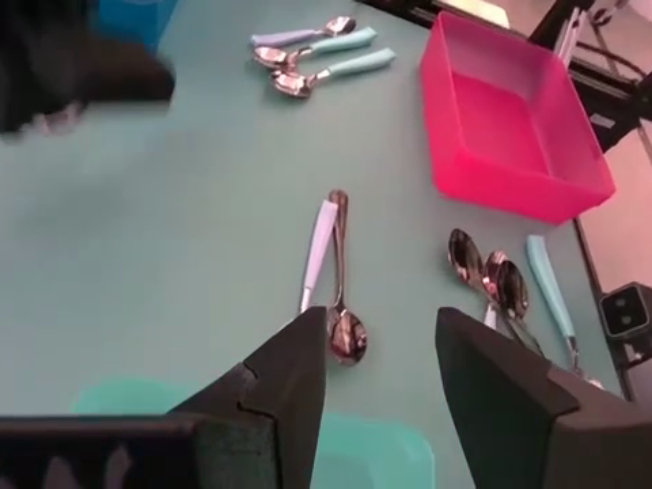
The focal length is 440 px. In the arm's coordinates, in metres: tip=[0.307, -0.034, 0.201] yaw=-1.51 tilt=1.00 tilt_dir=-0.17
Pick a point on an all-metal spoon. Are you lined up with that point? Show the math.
All-metal spoon: at (347, 333)
Going straight down, the gripper lands at: (248, 464)
Offset right in the picture: about 0.059 m
Offset up in the picture: about 0.089 m
Picture right, in the arm's axes = (cos(yaw), sin(yaw)) = (cos(-1.51), sin(-1.51)) = (0.061, -0.998)
Picture up, in the arm's axes = (-sin(yaw), cos(yaw)) = (0.998, 0.061)
Move = offset right * picture right + offset up * picture up = 0.059 * (0.061, -0.998) + 0.089 * (0.998, 0.061) = (0.092, -0.053) m
Target = tip + move = (0.307, -0.034) + (0.092, -0.053) = (0.399, -0.087) m
Distance to move = sqrt(0.092^2 + (-0.053)^2) = 0.106 m
Lined up (within 0.02 m)? 0.106 >= 0.02, so no
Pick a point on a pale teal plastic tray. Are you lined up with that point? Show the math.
Pale teal plastic tray: at (374, 455)
Going straight down, the gripper lands at: (248, 464)
Offset right in the picture: about 0.084 m
Offset up in the picture: about 0.010 m
Picture right, in the arm's axes = (cos(yaw), sin(yaw)) = (cos(-1.51), sin(-1.51)) = (0.061, -0.998)
Picture up, in the arm's axes = (-sin(yaw), cos(yaw)) = (0.998, 0.061)
Move = offset right * picture right + offset up * picture up = 0.084 * (0.061, -0.998) + 0.010 * (0.998, 0.061) = (0.015, -0.083) m
Target = tip + move = (0.307, -0.034) + (0.015, -0.083) = (0.322, -0.117) m
Distance to move = sqrt(0.015^2 + (-0.083)^2) = 0.084 m
Lined up (within 0.02 m)? 0.084 >= 0.02, so no
